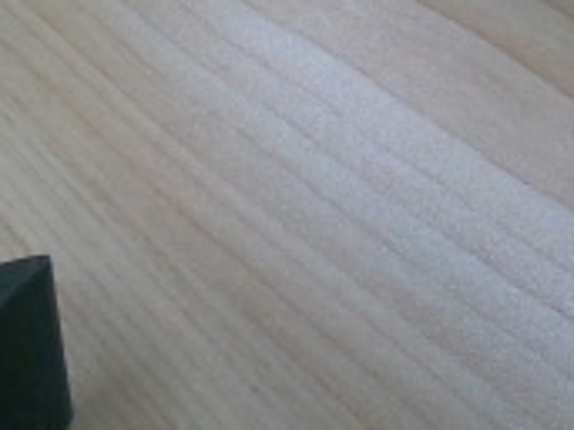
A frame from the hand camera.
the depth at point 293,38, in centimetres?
17.8 centimetres
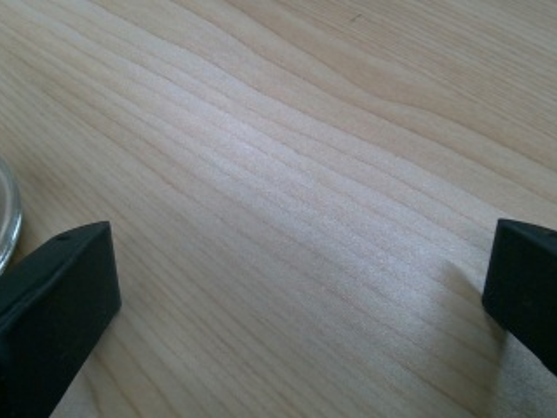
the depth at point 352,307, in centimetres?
12.2 centimetres
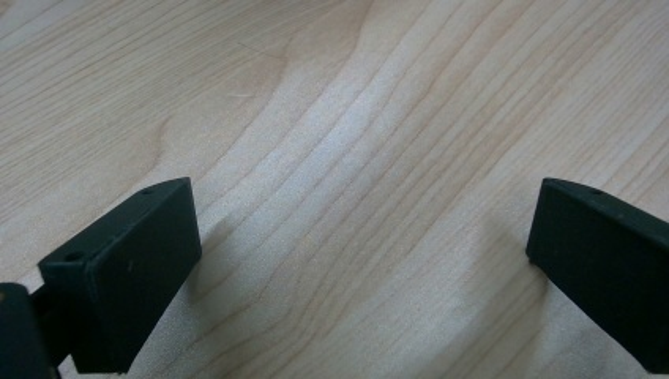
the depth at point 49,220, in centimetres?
7.3 centimetres
